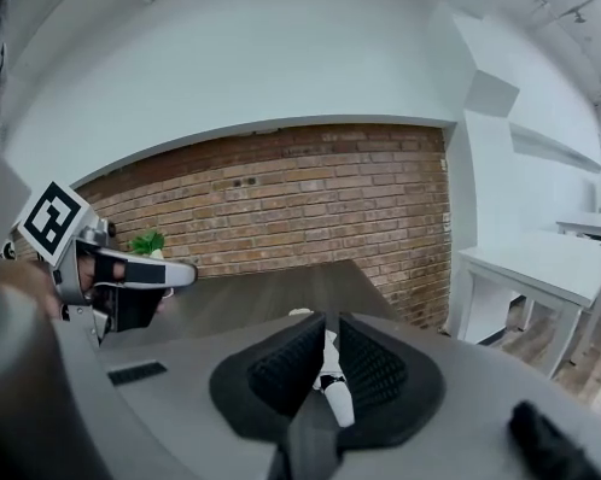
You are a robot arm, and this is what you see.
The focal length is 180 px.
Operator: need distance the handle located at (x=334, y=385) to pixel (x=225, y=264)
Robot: 0.842 metres
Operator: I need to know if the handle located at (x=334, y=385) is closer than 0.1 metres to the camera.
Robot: no
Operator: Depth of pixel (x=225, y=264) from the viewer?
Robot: 0.949 metres
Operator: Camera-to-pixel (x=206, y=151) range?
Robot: 0.845 metres
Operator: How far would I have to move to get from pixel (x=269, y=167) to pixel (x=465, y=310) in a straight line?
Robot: 1.279 metres
